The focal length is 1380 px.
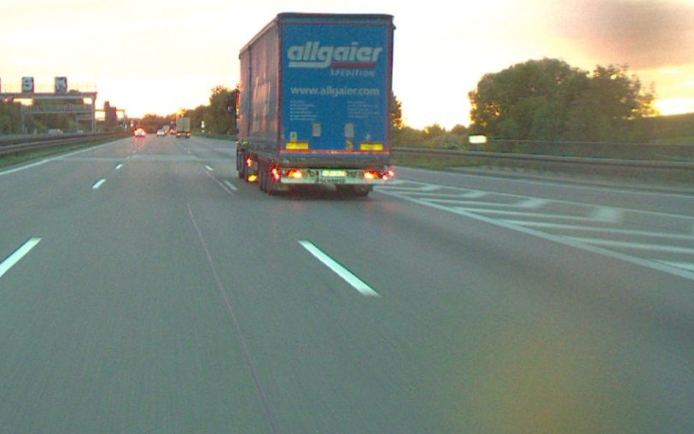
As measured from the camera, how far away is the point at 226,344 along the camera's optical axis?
9893mm

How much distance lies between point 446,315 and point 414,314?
268mm

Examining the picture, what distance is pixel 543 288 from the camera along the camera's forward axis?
1385 centimetres

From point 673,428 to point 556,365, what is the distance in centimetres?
187

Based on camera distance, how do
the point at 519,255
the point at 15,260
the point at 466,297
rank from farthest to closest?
the point at 519,255 → the point at 15,260 → the point at 466,297

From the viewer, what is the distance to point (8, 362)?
8.90 meters

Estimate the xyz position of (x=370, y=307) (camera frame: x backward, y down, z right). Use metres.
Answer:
(-11.99, 0.74, 0.20)

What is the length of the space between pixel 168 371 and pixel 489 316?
370cm

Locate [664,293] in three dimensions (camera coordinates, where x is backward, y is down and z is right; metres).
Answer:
(-13.71, 0.68, 3.02)

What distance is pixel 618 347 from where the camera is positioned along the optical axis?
33.7 feet

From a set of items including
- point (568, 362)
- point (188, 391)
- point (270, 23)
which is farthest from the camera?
point (270, 23)

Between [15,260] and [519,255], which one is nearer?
[15,260]

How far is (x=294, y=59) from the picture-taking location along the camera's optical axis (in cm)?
2954

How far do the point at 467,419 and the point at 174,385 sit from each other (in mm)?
1822

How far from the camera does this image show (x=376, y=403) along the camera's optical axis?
25.8 feet

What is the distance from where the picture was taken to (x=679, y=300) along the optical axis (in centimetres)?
1315

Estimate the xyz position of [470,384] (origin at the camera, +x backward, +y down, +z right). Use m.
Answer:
(-8.58, 0.96, 0.74)

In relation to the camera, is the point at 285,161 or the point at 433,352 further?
the point at 285,161

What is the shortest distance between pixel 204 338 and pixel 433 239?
1002 cm

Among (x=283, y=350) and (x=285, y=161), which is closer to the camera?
(x=283, y=350)

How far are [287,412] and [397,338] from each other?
2.87 metres

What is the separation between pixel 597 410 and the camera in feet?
25.8

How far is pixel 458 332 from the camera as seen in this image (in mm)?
10682
